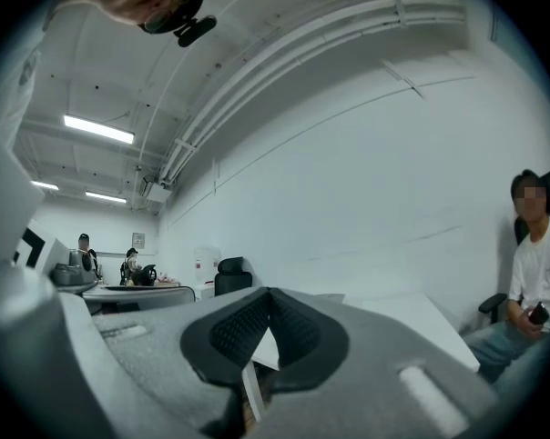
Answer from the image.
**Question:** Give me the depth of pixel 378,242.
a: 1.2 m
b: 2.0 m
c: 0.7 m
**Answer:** c

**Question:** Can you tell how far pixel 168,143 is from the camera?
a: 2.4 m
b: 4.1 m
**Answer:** a

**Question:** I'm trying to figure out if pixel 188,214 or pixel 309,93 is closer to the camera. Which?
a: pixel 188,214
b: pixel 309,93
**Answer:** b

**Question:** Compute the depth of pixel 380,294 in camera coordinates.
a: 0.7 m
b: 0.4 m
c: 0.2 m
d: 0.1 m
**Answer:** a

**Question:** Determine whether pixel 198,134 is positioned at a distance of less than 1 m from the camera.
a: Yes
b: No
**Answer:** b

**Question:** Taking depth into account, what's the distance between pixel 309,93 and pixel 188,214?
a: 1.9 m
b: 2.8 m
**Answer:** b

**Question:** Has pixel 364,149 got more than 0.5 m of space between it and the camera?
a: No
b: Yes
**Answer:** b

